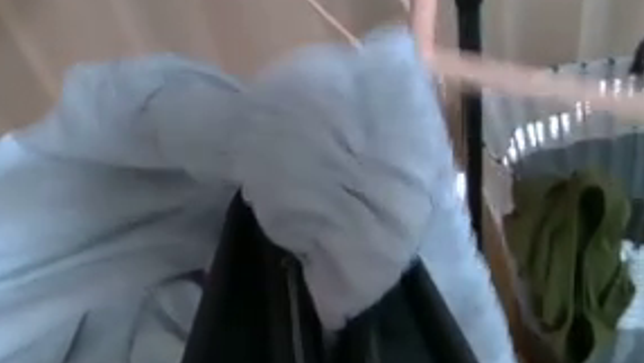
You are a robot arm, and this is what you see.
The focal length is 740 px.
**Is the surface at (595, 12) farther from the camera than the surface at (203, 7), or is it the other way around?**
the surface at (595, 12)

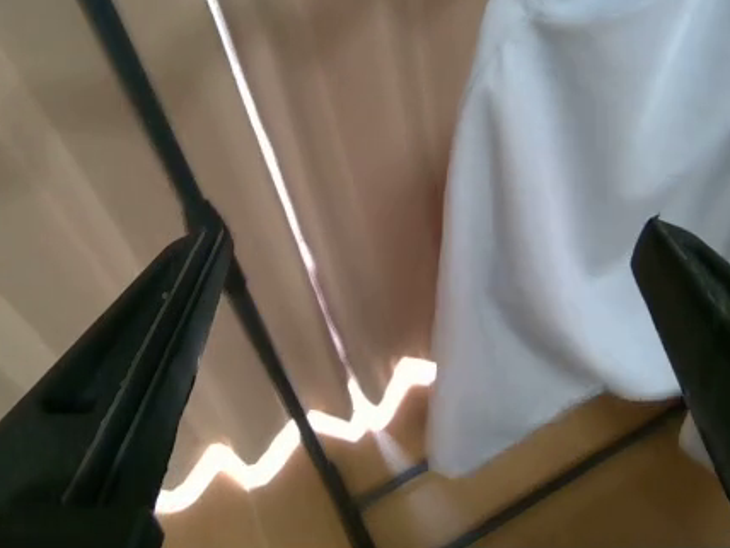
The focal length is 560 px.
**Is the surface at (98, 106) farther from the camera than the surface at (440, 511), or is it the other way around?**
the surface at (440, 511)

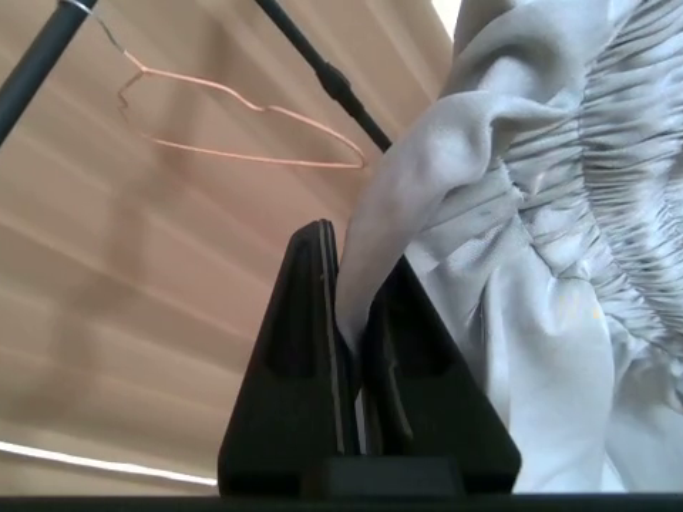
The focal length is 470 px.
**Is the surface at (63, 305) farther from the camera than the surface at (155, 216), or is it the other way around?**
the surface at (155, 216)

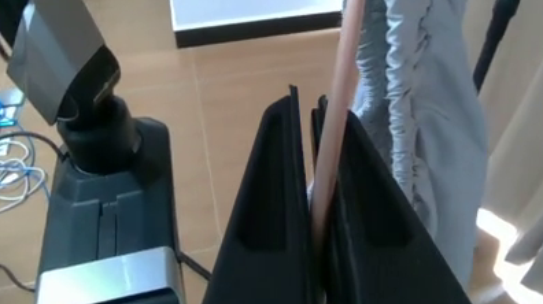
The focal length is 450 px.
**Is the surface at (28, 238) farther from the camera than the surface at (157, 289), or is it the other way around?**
the surface at (28, 238)

